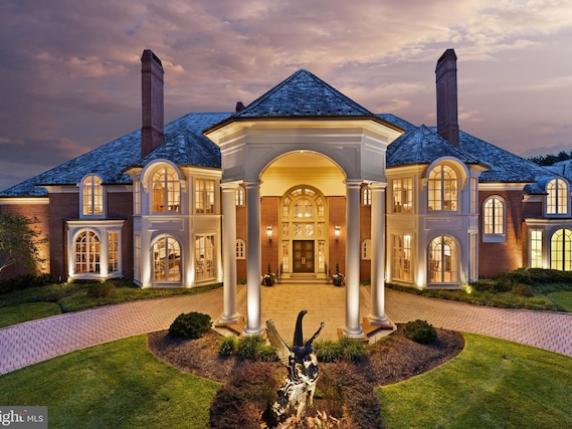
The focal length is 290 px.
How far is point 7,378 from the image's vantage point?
8.50 m

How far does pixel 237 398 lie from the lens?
19.1 ft

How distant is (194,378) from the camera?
8.05 m

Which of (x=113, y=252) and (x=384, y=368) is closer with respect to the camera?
(x=384, y=368)

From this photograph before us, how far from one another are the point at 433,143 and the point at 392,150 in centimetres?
273

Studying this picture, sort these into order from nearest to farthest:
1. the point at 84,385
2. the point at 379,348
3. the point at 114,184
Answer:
the point at 84,385, the point at 379,348, the point at 114,184

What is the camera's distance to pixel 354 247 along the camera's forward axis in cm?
977

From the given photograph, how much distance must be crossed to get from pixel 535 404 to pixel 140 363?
415 inches

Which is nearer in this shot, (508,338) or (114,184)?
(508,338)

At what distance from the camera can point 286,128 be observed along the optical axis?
9626mm

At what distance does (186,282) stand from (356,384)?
13642 mm

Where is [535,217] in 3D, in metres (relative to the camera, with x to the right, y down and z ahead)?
(16.68, 0.19, 18.56)

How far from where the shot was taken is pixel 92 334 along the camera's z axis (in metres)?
11.5

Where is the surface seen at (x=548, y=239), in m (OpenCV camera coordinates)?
(17.29, 1.65, 18.25)

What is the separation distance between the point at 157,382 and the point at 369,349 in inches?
248

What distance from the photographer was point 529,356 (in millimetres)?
8750

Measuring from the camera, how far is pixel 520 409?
642cm

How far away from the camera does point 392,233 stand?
1813 centimetres

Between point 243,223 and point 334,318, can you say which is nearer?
point 334,318

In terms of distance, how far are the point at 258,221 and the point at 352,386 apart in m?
5.83

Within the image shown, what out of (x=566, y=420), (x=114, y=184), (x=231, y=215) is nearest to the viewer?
(x=566, y=420)

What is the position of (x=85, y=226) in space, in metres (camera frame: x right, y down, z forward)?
(-12.97, 0.78, 19.48)

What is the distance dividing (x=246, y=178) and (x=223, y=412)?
21.8 feet
